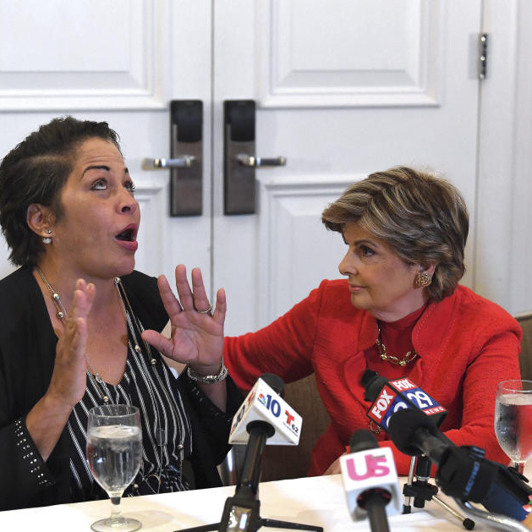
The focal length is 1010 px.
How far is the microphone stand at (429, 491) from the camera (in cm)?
176.7
